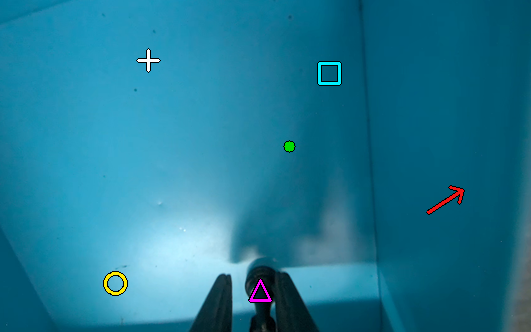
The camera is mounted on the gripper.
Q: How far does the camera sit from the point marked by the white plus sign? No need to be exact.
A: 8cm
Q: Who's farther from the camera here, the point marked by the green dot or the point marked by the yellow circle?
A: the point marked by the yellow circle
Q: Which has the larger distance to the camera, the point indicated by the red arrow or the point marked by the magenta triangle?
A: the point marked by the magenta triangle
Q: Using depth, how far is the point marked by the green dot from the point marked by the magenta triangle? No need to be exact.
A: 6cm
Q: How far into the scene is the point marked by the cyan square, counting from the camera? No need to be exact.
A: 8cm
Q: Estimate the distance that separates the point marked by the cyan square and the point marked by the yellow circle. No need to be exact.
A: 14cm
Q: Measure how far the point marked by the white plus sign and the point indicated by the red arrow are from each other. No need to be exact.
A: 10cm
